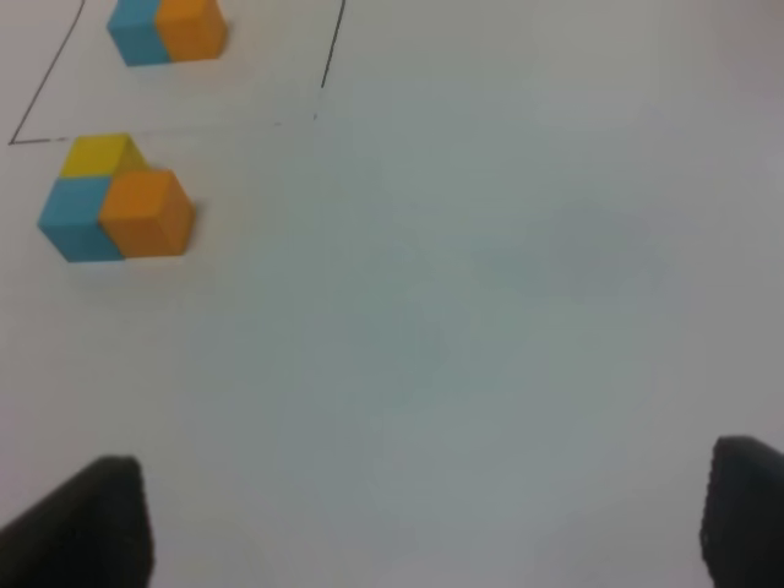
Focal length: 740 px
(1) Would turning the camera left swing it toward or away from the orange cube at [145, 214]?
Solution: Toward.
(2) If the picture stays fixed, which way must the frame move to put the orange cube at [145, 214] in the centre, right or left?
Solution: Left.
